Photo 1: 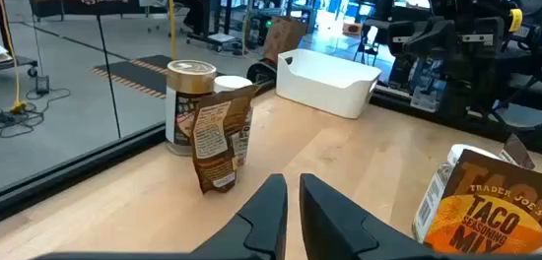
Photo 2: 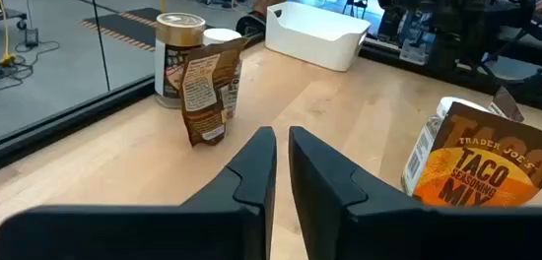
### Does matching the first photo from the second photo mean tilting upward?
Yes

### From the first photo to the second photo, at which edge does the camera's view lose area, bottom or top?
Top

